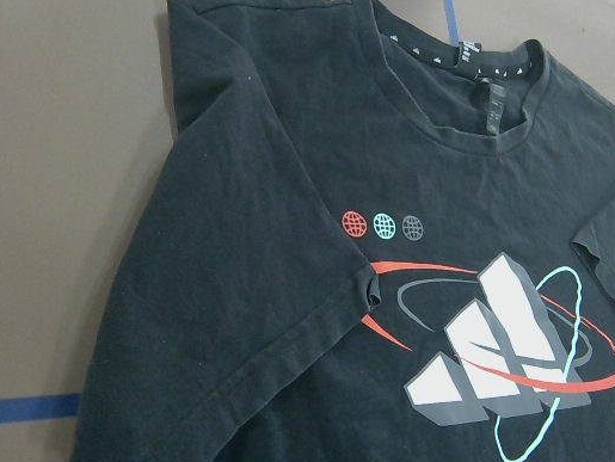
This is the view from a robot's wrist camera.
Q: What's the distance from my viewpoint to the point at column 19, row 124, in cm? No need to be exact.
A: approx. 28 cm
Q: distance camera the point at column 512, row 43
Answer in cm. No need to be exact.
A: approx. 49 cm
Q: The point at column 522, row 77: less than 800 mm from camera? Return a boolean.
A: true
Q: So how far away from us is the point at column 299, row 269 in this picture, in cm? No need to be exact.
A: approx. 32 cm
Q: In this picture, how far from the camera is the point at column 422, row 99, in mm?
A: approx. 410 mm
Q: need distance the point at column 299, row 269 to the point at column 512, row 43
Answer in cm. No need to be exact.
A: approx. 32 cm
